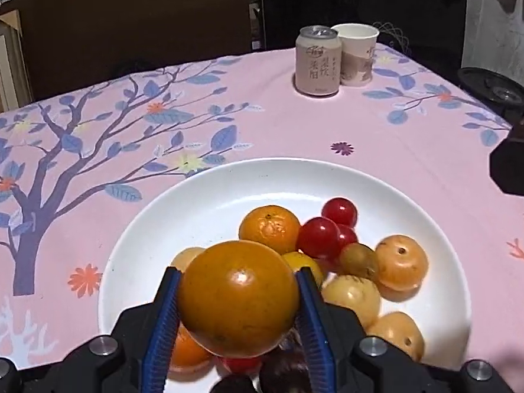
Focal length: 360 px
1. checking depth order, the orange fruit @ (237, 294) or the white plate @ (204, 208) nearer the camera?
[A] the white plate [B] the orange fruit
B
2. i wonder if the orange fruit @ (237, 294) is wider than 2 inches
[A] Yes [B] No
B
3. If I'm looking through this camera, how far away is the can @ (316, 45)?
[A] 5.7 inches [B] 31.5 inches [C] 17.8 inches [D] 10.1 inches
C
